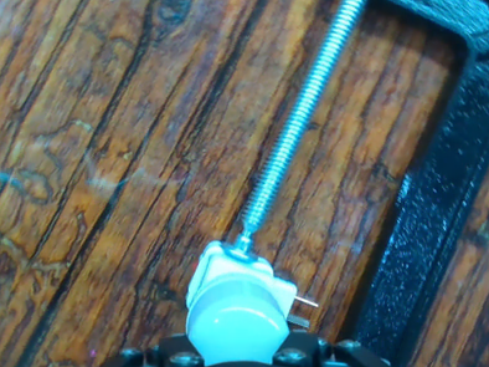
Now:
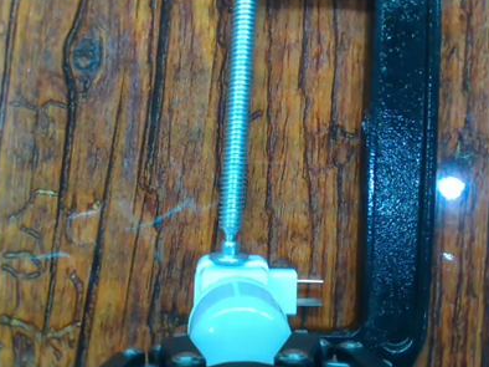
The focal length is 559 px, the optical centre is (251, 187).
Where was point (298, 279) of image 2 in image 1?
[296, 295]
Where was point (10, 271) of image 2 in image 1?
[19, 189]
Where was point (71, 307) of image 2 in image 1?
[66, 246]
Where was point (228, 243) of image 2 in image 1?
[244, 238]
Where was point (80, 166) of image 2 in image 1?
[126, 111]
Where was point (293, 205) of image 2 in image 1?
[313, 224]
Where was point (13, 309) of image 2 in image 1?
[8, 227]
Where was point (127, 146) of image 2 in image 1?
[178, 110]
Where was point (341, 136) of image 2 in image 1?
[382, 175]
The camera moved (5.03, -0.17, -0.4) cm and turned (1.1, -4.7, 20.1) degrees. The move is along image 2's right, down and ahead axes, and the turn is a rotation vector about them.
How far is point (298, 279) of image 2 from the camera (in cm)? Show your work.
Same point in image 1: (296, 295)
Lens distortion: small
Without the rotation = (296, 295) rotated by (-1.1, 4.7, -20.1) degrees = (379, 277)
Disparity in x = 379 - 298 = 81 px
Pixels from centre = 379 - 251 = 128 px
Depth = (focal length * move right - pixels from centre * move ahead) / disparity = (559 * 5.03 - 128 * (-0.4)) / 81 = (2811.77 - (-51.2)) / 81 = 2862.97 / 81 = 35.3 cm
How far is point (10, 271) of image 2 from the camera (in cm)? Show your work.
Same point in image 1: (19, 189)
Lens distortion: small
Without the rotation = (19, 189) rotated by (-1.1, 4.7, -20.1) degrees = (86, 269)
Disparity in x = 86 - 10 = 76 px
Pixels from centre = 86 - 251 = -165 px
Depth = (focal length * move right - pixels from centre * move ahead) / disparity = (559 * 5.03 - (-165) * (-0.4)) / 76 = (2811.77 - 66) / 76 = 2745.77 / 76 = 36.1 cm
